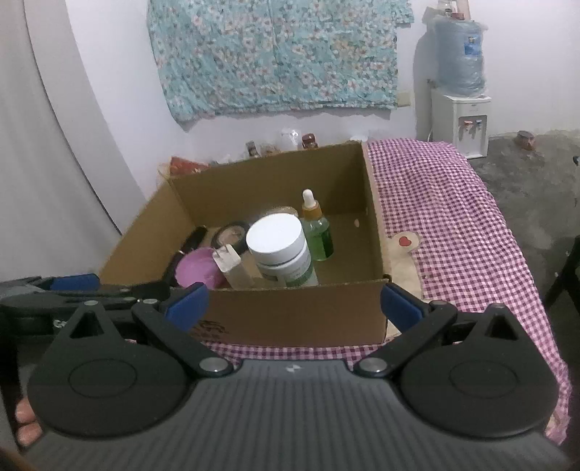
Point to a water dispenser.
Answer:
(464, 120)

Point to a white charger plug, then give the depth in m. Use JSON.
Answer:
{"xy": [232, 266], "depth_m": 0.323}

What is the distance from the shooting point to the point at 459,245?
349mm

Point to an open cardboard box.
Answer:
(373, 225)

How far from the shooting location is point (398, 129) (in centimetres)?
140.9

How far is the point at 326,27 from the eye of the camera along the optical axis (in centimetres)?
101.9

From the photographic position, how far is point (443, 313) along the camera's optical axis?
3.21 inches

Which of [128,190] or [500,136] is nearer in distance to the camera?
[128,190]

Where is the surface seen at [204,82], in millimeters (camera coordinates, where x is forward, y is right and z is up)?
(1102, -435, 753)

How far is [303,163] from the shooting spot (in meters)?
0.39

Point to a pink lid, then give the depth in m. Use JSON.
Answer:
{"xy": [198, 272], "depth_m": 0.396}

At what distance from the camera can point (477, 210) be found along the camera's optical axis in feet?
1.25

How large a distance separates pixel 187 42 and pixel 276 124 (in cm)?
64.5

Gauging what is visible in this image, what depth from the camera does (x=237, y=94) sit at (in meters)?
1.19

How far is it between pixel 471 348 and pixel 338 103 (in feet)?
4.81

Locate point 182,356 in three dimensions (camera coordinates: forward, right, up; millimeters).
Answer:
(61, -29, -31)

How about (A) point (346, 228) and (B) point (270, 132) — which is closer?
(A) point (346, 228)

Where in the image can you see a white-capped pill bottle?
(281, 250)

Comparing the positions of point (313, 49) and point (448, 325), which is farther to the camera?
point (313, 49)

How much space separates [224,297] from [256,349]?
0.10 m

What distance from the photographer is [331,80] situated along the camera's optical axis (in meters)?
1.22

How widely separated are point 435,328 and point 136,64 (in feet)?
4.81

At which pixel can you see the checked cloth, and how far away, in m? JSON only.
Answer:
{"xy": [453, 217], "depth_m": 0.388}
